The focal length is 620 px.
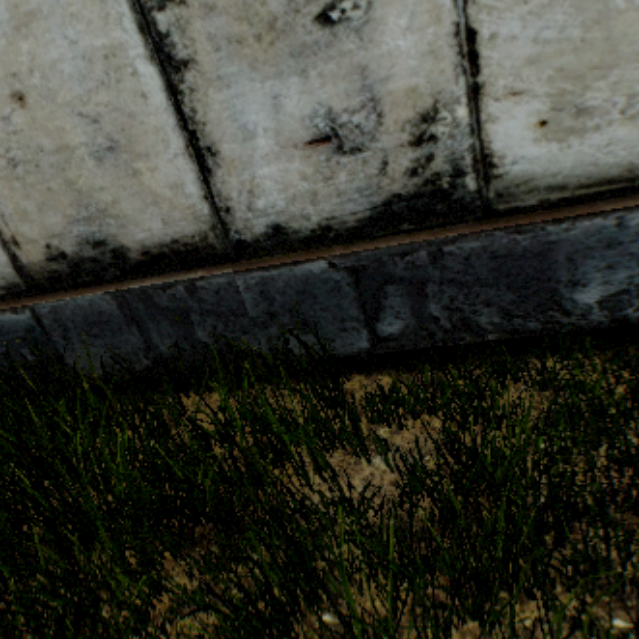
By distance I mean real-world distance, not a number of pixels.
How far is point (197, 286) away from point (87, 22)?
136cm

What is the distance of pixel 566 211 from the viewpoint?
9.14 ft

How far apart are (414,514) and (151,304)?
1.72 meters

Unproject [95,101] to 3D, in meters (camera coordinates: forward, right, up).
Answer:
(2.64, -1.02, 1.00)

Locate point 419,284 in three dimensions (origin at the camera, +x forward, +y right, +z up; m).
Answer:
(3.07, 0.47, 0.18)

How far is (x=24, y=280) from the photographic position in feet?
10.9

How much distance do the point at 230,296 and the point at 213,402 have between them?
2.42ft

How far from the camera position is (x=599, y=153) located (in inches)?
104

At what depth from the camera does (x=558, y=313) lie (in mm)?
3101

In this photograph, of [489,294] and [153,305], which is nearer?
[489,294]

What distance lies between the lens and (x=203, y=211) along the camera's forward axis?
2.95 m

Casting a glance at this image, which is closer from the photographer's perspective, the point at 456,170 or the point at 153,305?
the point at 456,170

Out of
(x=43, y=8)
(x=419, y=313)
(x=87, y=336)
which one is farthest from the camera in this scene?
(x=87, y=336)

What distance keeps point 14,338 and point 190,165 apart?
5.46ft

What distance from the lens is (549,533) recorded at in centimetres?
256

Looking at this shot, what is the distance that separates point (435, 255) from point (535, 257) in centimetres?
44

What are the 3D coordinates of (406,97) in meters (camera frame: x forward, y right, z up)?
(2.54, 0.35, 0.93)

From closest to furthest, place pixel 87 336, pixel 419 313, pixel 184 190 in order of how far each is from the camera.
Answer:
1. pixel 184 190
2. pixel 419 313
3. pixel 87 336

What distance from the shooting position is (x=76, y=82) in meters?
2.59

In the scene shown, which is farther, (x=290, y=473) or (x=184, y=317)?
(x=184, y=317)

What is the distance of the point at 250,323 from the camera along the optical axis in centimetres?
331

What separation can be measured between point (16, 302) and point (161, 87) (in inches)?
63.9

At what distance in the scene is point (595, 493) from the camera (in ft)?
7.94
